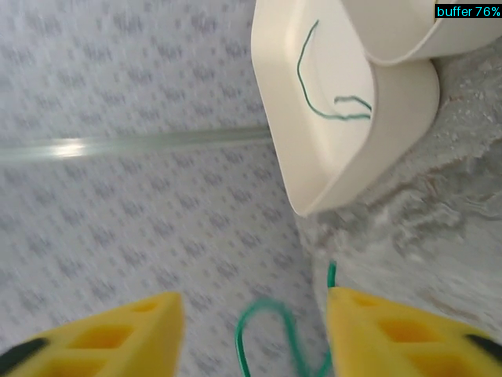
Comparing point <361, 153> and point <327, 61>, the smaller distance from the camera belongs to point <361, 153>.
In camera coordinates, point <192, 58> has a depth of 61.0 cm.
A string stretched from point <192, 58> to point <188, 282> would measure 46.3 cm.
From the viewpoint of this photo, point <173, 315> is 8.5 cm away.
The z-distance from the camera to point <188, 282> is 65.4 cm.
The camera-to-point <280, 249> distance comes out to 71.5 cm.
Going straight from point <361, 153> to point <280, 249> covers 47.6 cm.
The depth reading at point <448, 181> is 26.9 cm.
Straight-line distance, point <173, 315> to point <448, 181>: 27.3 cm.
